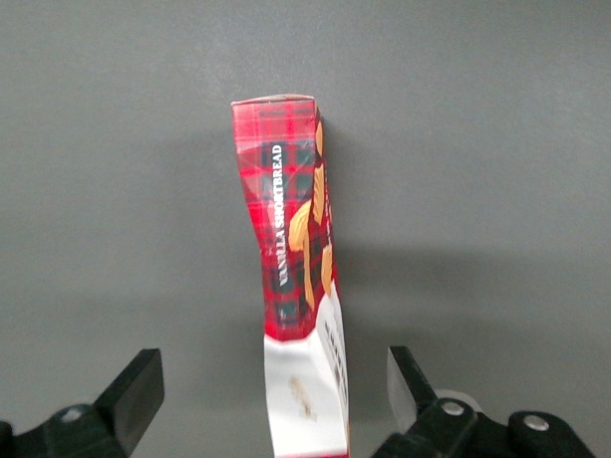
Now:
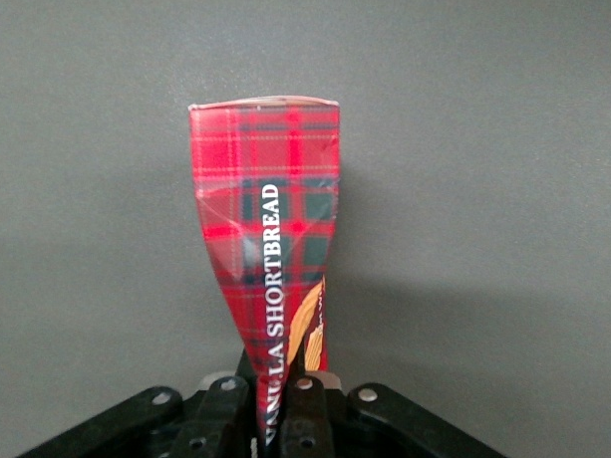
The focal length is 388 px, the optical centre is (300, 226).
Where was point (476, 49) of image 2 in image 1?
[434, 38]
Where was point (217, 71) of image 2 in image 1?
[240, 63]
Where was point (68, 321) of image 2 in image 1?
[142, 252]
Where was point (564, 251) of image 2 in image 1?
[499, 189]
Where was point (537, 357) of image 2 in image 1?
[479, 267]
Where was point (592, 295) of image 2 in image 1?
[519, 220]
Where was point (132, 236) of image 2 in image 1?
[184, 189]
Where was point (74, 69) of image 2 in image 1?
[133, 66]
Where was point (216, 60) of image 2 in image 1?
[239, 55]
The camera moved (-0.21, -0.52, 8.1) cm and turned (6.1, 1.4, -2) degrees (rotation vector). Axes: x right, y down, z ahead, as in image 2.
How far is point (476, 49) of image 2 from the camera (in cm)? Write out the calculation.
Match in image 1: (434, 38)
Lens distortion: small
Corrected for the turn = (434, 38) rotated by (-6.1, -1.4, 2) degrees = (423, 92)
Shift in x = 423 - 476 = -53 px
Pixels from centre = 423 - 300 = 123 px
Depth = (focal length * move right - pixels from centre * move ahead) / shift = (388 * (-0.21) - 123 * 8.1) / (-53) = (-81.48 - 996.3) / (-53) = -1077.78 / (-53) = 20.3 cm
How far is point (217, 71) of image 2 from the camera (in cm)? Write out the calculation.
Match in image 1: (240, 63)
Lens distortion: small
Corrected for the turn = (240, 63) rotated by (-6.1, -1.4, 2) degrees = (238, 107)
Shift in y = 107 - 71 = 36 px
Pixels from centre = 107 - 226 = -119 px
Depth = (focal length * move down - pixels from centre * move ahead) / shift = (388 * (-0.52) - (-119) * 8.1) / 36 = (-201.76 - (-963.9)) / 36 = 762.14 / 36 = 21.2 cm
